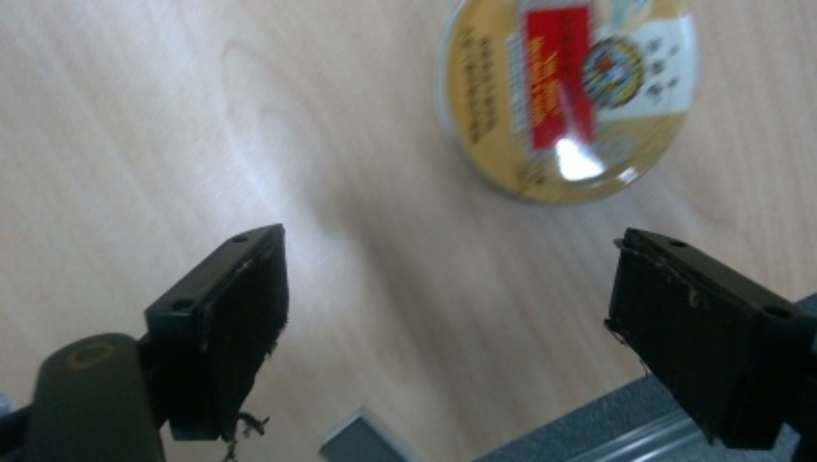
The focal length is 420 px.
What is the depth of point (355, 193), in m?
0.14
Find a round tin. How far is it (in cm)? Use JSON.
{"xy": [569, 72], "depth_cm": 11.3}
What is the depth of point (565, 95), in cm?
11.4
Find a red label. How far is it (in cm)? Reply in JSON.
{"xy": [557, 43], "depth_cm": 11.1}
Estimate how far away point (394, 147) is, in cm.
13.6
